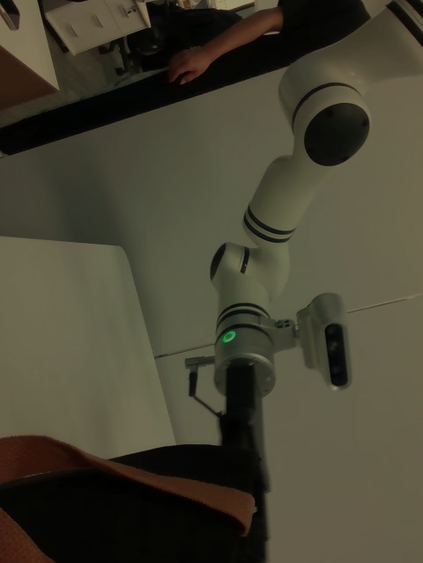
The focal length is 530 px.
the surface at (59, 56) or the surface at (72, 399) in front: The surface at (72, 399).
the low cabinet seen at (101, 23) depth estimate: 3137 millimeters.
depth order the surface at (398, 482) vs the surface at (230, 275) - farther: The surface at (398, 482).
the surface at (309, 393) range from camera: 852 millimeters.
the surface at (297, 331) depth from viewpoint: 500 millimeters.
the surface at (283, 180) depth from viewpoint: 510 millimeters.
